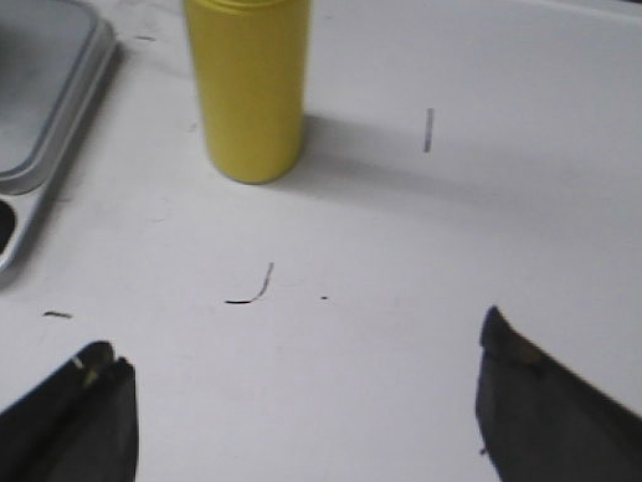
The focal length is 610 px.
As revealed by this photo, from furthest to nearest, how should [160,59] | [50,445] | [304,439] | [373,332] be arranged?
[160,59] > [373,332] > [304,439] > [50,445]

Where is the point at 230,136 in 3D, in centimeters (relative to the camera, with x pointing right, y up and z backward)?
(-5.2, 6.0, -34.4)

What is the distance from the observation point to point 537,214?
1.308 feet

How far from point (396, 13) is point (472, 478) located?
330mm

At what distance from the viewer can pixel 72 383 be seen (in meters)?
0.093

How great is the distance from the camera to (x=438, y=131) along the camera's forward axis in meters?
0.420

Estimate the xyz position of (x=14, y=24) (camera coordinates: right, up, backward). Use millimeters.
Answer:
(-193, 137, -374)

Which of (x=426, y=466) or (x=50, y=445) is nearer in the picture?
(x=50, y=445)

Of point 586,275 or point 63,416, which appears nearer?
point 63,416

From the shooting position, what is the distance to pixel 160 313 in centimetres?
34.2

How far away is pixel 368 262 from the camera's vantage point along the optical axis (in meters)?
0.370

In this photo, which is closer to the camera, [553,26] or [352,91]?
[352,91]

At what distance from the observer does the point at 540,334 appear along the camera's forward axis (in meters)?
0.362

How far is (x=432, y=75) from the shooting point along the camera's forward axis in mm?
442

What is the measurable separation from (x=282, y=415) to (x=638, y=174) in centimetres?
28.5

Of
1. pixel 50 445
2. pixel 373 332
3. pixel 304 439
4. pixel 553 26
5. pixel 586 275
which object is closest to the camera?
pixel 50 445

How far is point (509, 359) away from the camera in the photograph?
10.1cm

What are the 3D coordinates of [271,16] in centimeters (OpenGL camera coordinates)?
(-2.2, 9.9, -26.6)

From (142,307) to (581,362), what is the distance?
249 mm

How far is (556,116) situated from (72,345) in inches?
13.75

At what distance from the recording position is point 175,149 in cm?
39.1

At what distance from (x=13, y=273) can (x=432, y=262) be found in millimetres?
244

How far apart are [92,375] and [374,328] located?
0.875 feet
